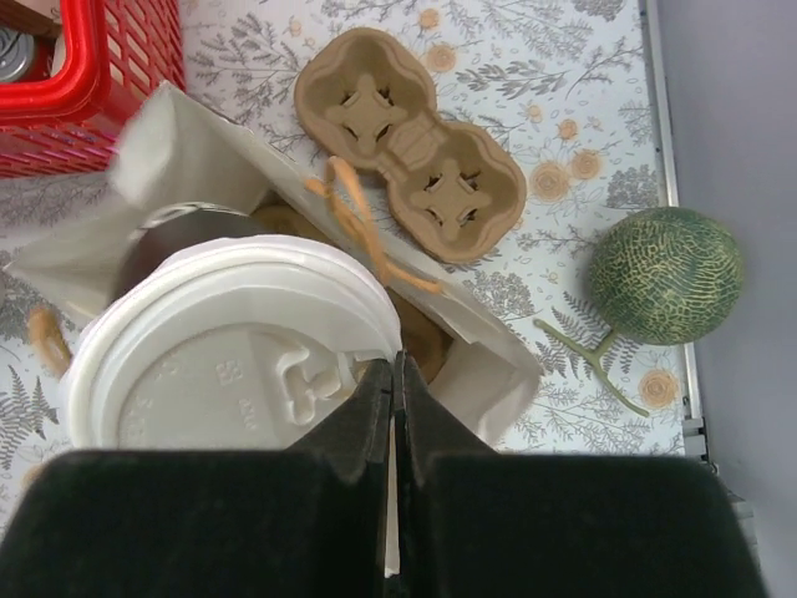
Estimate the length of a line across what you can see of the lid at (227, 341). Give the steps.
Real size ≈ 8.4 cm
Endpoints: (84, 341), (400, 341)
Apparent size = 400 - 84 = 316 px
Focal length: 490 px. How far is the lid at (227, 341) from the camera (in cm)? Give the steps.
Depth = focal length × real size / apparent size = 490 × 8.4 / 316 = 13.0 cm
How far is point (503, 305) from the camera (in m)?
0.485
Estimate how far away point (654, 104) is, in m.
0.491
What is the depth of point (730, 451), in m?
0.513
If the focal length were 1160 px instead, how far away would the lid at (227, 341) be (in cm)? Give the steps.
Depth = focal length × real size / apparent size = 1160 × 8.4 / 316 = 30.8 cm
